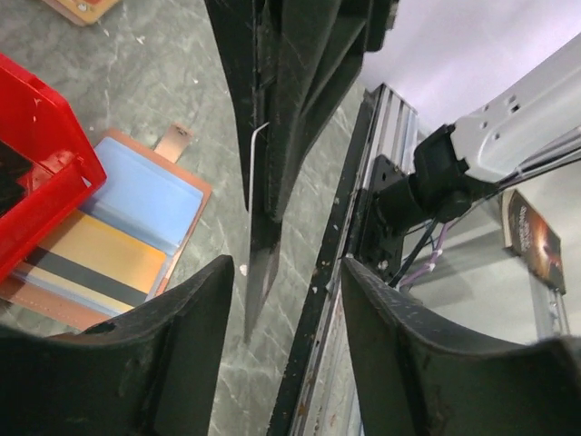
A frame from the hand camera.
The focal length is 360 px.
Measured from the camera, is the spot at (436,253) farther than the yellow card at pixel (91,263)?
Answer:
yes
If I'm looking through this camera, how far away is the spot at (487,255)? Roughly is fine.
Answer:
Depth: 94cm.
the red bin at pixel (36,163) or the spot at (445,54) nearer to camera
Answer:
The nearer one is the red bin at pixel (36,163).
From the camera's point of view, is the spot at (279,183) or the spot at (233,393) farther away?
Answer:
The spot at (233,393) is further away.
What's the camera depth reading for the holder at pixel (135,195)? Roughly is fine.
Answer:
Roughly 29cm from the viewpoint.
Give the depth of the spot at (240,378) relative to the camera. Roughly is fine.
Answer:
The spot at (240,378) sits about 29cm away.
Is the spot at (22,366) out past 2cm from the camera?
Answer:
yes
